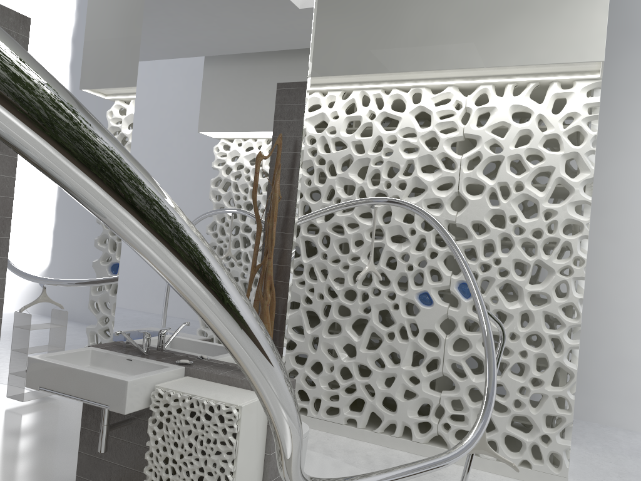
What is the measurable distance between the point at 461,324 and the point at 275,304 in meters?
2.33

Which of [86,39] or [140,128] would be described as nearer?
[140,128]

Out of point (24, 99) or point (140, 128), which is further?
point (140, 128)

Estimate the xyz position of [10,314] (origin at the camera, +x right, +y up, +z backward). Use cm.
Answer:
(-539, -129, -965)

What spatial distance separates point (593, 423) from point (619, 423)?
0.86 feet

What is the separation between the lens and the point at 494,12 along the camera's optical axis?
4.16 m

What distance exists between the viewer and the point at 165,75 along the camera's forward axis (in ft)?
10.1

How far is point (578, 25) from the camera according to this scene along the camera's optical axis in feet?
12.8

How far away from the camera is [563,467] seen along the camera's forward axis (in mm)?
4175

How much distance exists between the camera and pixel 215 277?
592 millimetres

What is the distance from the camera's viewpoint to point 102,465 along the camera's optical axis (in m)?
2.98

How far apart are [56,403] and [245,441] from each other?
9.86ft

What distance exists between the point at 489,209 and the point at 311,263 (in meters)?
1.66

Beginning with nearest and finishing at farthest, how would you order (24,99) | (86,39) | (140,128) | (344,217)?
(24,99), (140,128), (344,217), (86,39)

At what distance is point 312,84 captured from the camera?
204 inches

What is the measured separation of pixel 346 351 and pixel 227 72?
3.40 metres

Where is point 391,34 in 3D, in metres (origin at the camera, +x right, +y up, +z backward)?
(0.58, 1.67, -4.50)

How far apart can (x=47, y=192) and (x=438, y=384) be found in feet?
26.5

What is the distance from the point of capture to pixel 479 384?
14.6ft

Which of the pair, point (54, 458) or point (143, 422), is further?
point (54, 458)

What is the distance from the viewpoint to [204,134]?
2.96 metres

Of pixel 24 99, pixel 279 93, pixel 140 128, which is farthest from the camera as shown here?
pixel 140 128

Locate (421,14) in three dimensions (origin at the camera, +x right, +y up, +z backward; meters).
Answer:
(0.80, 1.79, -4.40)
